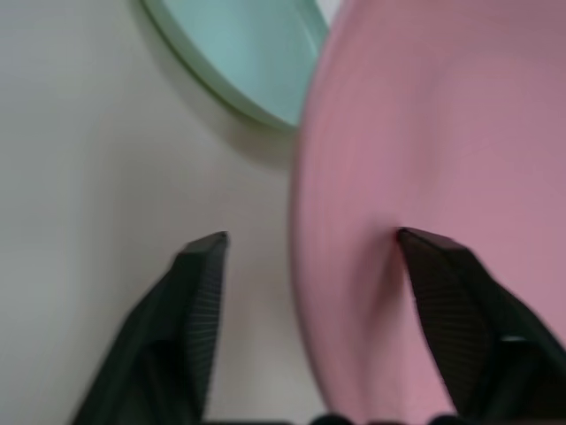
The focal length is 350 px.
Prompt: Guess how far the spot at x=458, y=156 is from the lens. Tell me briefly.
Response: About 112 mm.

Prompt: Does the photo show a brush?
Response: No.

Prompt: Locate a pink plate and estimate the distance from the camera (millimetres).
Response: x=424, y=178, 107 mm

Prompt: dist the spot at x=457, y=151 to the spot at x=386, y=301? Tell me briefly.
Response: Around 53 mm.

